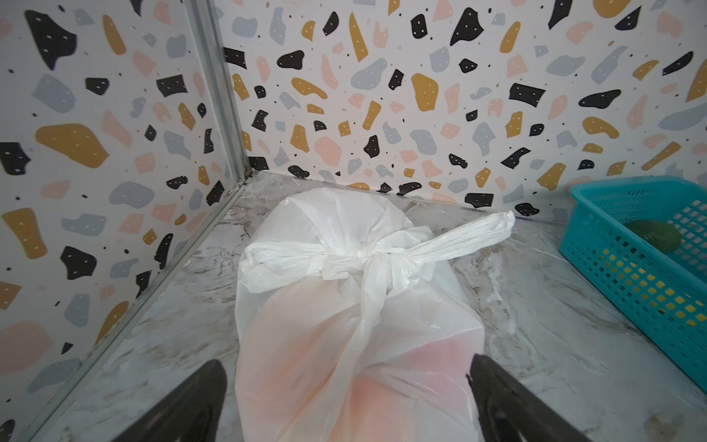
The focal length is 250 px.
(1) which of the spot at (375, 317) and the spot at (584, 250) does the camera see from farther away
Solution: the spot at (584, 250)
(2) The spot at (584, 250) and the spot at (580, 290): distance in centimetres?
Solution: approx. 5.9 cm
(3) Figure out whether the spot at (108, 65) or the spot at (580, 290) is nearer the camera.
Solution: the spot at (108, 65)
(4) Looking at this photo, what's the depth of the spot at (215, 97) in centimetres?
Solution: approx. 45.4 cm
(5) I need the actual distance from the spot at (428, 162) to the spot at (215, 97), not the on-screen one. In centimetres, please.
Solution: approx. 41.8 cm
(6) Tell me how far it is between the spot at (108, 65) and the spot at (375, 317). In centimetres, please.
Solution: approx. 40.6 cm
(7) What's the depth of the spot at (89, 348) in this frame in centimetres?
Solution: approx. 31.6 cm
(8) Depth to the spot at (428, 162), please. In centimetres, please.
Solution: approx. 50.0 cm
